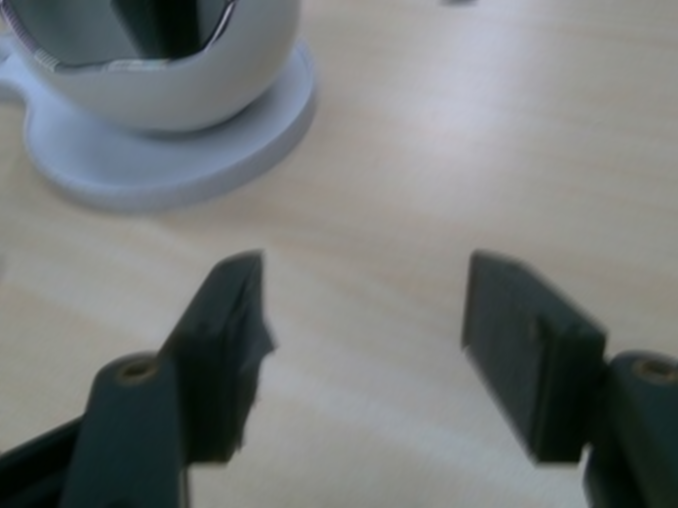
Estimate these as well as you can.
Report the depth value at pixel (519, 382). The distance from the camera to pixel (519, 382) comes out to 82 millimeters.
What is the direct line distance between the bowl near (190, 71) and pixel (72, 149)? The straight-line distance between the bowl near (190, 71) and pixel (72, 149) is 96 millimeters.
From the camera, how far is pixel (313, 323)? The range from the camera to pixel (313, 323) is 183 millimeters.
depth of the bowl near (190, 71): The bowl near (190, 71) sits 186 millimeters from the camera.
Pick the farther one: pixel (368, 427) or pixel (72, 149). Looking at pixel (368, 427) and pixel (72, 149), the one further back is pixel (72, 149).
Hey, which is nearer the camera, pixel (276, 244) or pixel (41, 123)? Between pixel (276, 244) and pixel (41, 123), the lens is nearest to pixel (276, 244).
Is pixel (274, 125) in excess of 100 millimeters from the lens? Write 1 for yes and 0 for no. 1
